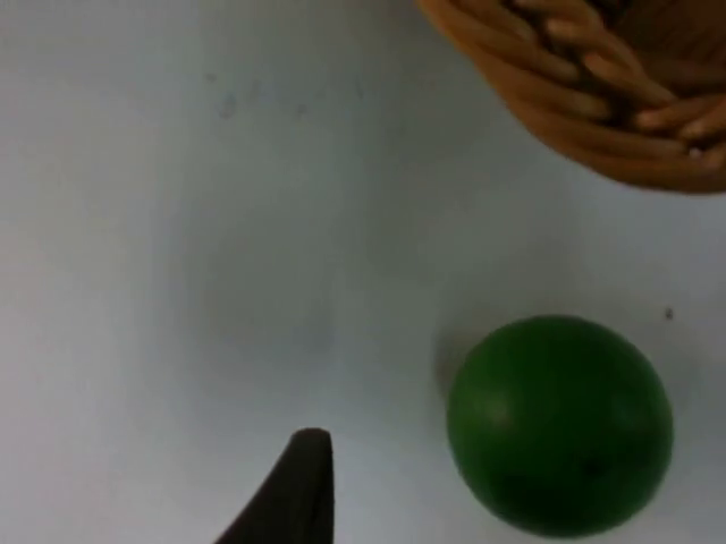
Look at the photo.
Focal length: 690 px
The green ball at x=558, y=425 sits 12.4 cm from the camera.
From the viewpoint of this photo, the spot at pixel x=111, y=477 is 16.1 cm away.
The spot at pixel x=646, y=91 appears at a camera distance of 9.1 cm.
